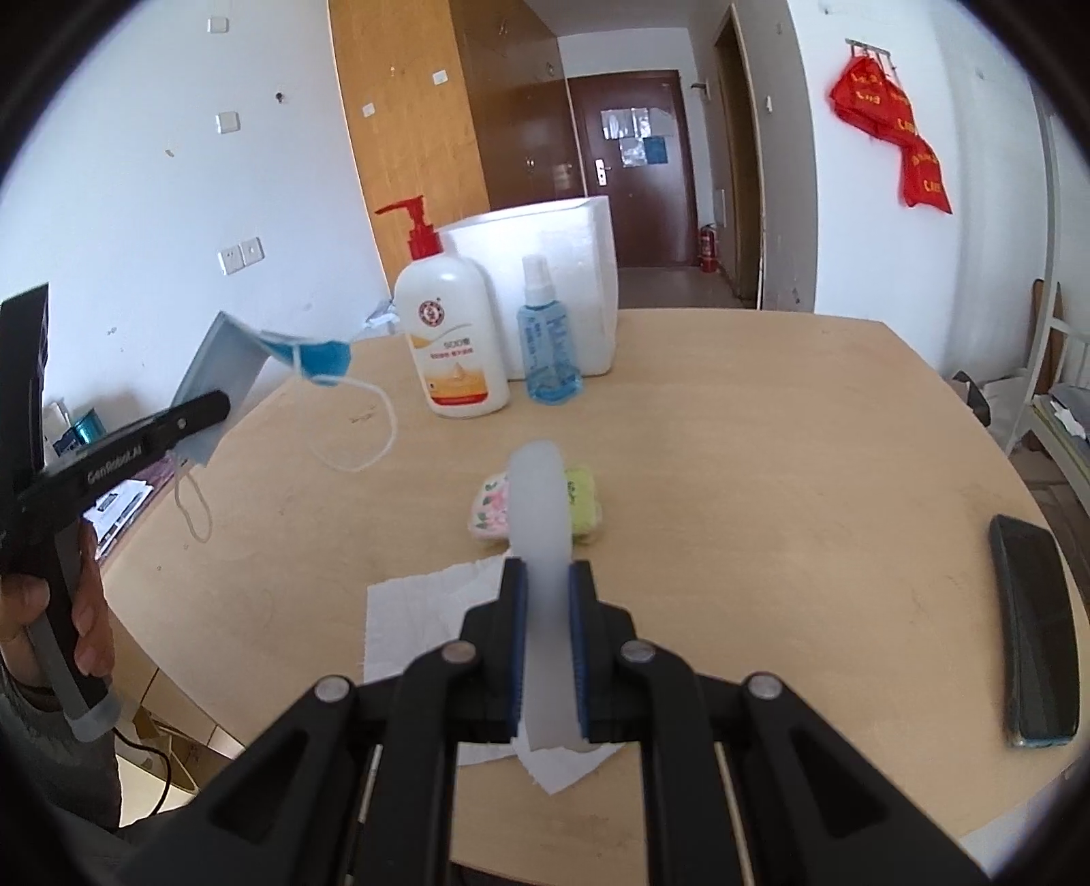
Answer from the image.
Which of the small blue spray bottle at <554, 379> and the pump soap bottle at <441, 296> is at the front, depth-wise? The pump soap bottle
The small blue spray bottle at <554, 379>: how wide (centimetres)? 4.2 centimetres
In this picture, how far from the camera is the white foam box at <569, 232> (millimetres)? 307 millimetres
